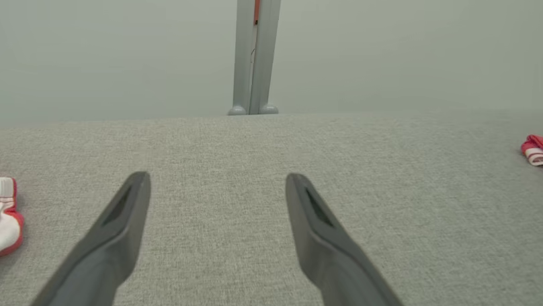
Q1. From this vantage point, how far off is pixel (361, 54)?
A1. I'd estimate 70.2 centimeters.

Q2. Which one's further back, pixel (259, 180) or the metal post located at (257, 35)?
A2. The metal post located at (257, 35), by depth.

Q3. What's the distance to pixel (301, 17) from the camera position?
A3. Around 62.8 centimeters.

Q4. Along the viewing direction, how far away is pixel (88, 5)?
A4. 50.2 centimeters, roughly.

